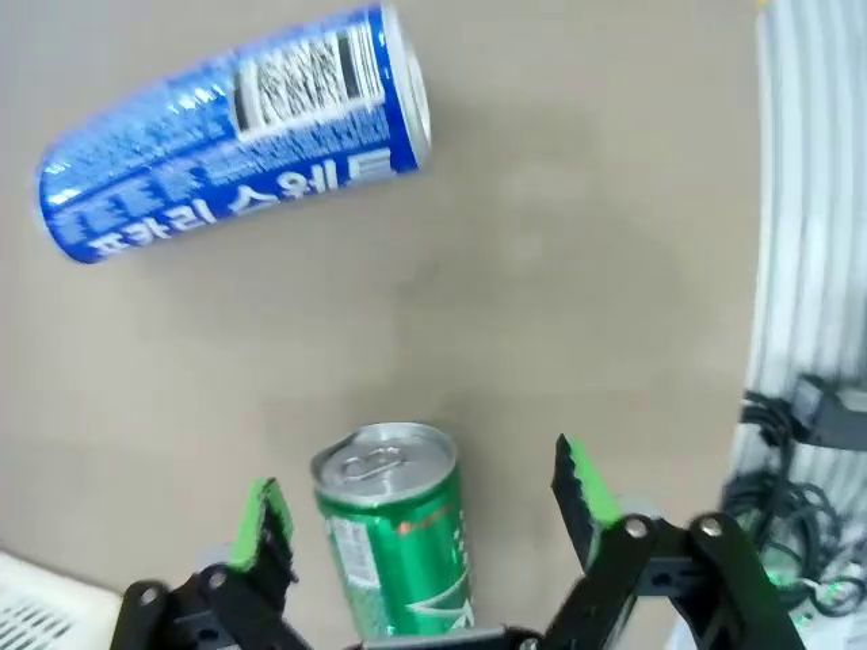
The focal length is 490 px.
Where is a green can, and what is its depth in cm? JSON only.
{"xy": [394, 545], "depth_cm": 15.3}
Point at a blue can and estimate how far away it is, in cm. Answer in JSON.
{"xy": [232, 134], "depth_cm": 11.4}
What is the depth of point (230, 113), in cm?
11.2
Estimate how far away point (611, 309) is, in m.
0.180
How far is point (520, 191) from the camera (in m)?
0.171
